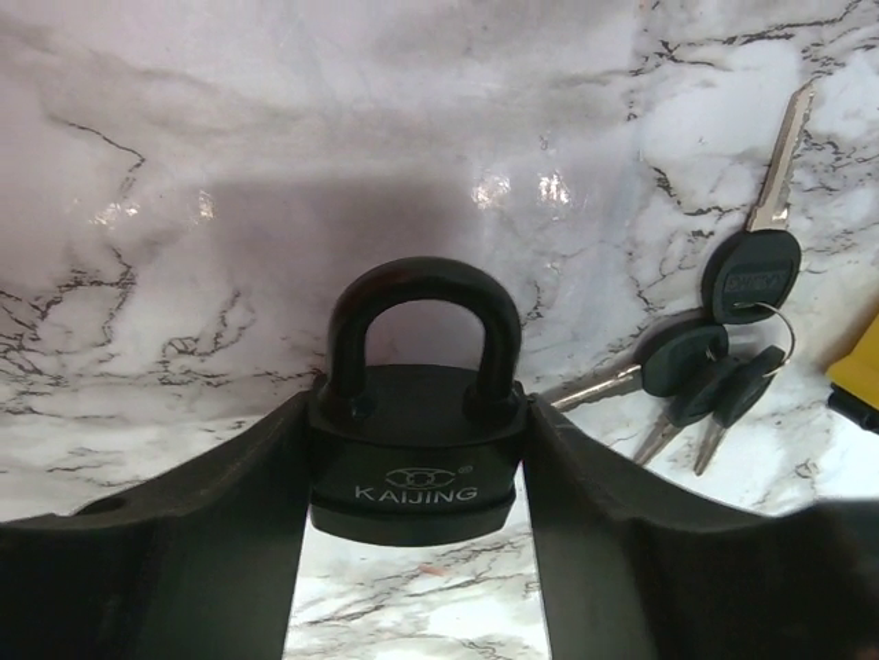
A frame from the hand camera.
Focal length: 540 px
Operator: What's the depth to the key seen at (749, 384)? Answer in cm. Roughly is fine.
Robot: Around 16 centimeters
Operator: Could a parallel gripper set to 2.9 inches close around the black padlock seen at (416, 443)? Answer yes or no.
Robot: Yes
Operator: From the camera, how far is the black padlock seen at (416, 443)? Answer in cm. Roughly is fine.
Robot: Around 12 centimeters
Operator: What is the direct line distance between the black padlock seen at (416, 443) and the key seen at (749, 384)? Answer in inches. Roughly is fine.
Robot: Around 4 inches
